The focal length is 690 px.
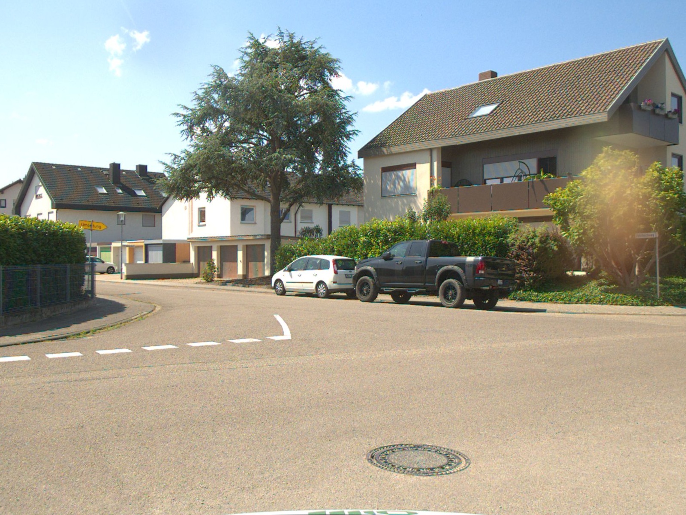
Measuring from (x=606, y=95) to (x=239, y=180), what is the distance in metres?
22.4

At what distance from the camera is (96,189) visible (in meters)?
71.6

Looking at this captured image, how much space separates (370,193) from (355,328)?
24101 mm

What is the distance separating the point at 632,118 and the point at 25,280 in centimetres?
2338

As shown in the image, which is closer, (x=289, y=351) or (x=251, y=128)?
(x=289, y=351)

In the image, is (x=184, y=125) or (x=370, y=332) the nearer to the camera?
(x=370, y=332)

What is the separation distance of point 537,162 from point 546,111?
621cm

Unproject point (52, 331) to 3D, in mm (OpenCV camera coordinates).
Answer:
(-6183, 1509, 14587)

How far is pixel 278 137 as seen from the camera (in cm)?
3743

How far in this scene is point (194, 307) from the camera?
20.8 metres

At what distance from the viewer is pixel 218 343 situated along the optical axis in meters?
11.6

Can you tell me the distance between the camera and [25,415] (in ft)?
20.3

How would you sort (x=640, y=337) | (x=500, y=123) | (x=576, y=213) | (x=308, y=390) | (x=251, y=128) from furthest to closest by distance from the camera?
(x=251, y=128)
(x=500, y=123)
(x=576, y=213)
(x=640, y=337)
(x=308, y=390)

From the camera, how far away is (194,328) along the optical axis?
1478cm

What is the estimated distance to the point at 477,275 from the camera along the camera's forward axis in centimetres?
2057

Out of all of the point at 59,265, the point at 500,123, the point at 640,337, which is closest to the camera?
the point at 640,337

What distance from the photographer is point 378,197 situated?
3691 cm

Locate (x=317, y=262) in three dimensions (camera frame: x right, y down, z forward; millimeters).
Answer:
(-1039, 192, 27614)

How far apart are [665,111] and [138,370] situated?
2974cm

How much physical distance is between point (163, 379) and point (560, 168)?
25.9 m

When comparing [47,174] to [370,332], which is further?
[47,174]

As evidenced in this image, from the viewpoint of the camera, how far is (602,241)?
26.7m

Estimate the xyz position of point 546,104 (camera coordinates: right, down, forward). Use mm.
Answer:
(9082, -6544, 31203)
